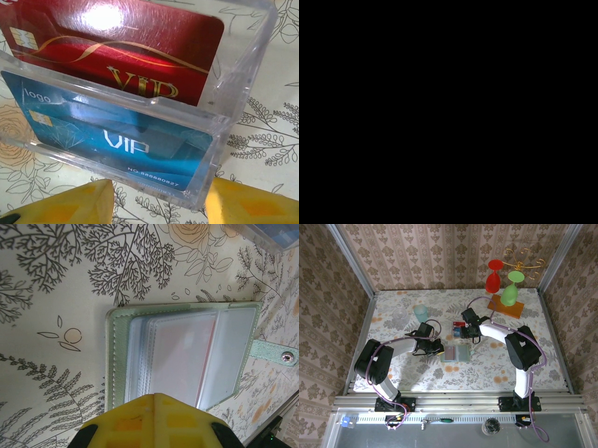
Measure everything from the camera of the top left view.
Work out how the tool tip must move in its own frame to touch the blue card at 116,140. left: 18 mm, then up: 19 mm, then forward: 9 mm
